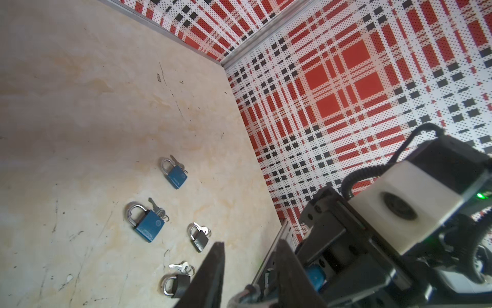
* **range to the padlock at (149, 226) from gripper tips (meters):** 0.266
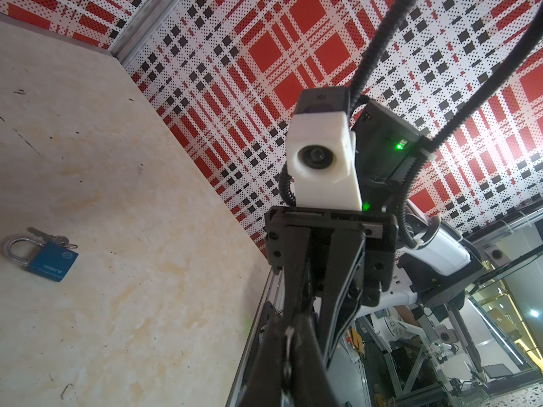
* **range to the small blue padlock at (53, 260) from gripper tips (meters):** 0.333
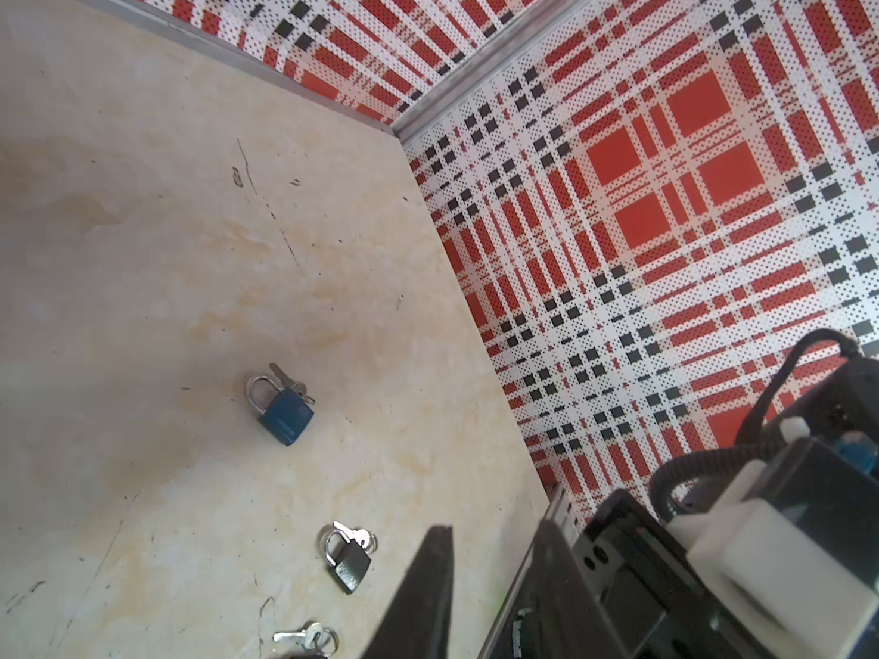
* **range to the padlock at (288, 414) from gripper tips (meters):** 0.321
